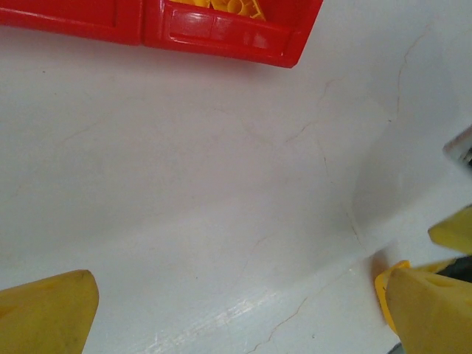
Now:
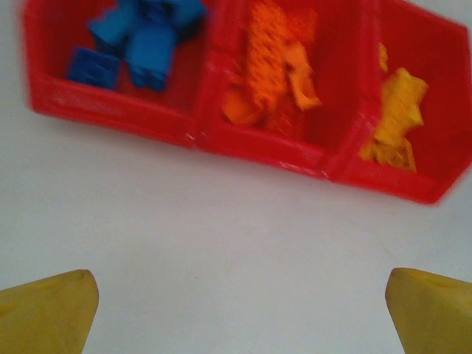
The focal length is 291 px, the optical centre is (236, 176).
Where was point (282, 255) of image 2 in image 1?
[102, 160]
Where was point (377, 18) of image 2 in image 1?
out of view
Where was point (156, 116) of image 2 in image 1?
out of view
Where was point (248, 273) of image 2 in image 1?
[51, 192]
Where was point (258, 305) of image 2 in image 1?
[75, 231]
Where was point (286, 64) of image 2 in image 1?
out of view
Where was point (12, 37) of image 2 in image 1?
out of view
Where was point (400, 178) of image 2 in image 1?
[242, 30]
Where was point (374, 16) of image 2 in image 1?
out of view
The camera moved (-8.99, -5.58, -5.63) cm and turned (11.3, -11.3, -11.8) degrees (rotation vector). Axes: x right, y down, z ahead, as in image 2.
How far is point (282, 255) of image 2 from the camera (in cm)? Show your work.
Same point in image 1: (102, 160)
Lens distortion: small
Without the rotation = (102, 160) rotated by (-11.3, 11.3, 11.8) degrees = (166, 197)
Parallax in x = 166 − 282 = -116 px
Pixels from centre = 166 − 236 = -70 px
Depth = (focal length × move right − pixels from centre × move ahead) / parallax = (291 × (-8.99) − (-70) × (-5.63)) / (-116) = (-2616.09 − 394.1) / (-116) = -3010.19 / (-116) = 25.9 cm
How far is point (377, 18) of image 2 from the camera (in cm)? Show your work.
Same point in image 1: out of view, so can't triangulate
Depth by eye ≈ 25.4 cm
